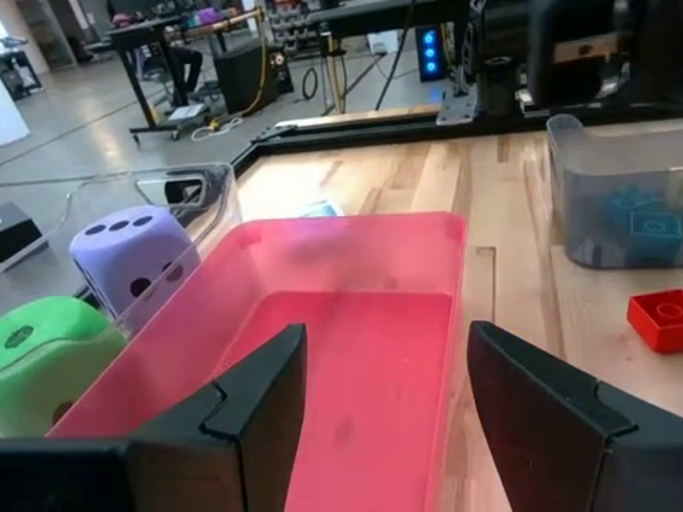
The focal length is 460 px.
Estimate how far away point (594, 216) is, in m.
0.322
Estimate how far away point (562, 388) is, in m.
0.071
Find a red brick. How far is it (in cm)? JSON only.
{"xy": [670, 319], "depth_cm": 26.6}
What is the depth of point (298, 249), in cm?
37.8
